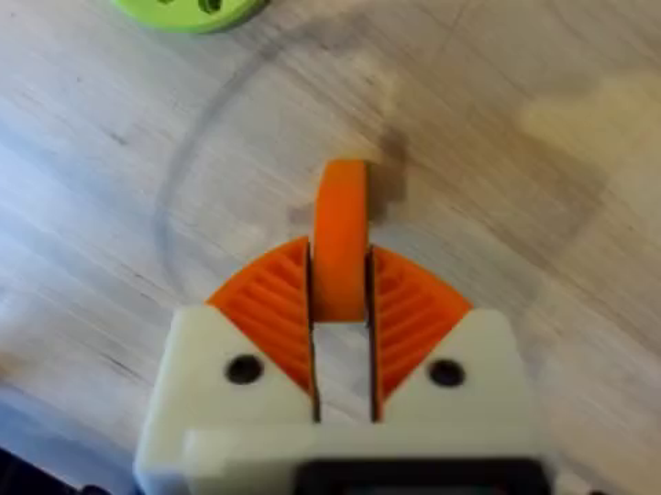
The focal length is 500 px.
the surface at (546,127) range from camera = 24 cm
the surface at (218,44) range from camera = 23 cm
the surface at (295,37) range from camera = 23 cm
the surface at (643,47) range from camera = 22 cm
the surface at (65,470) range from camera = 35 cm
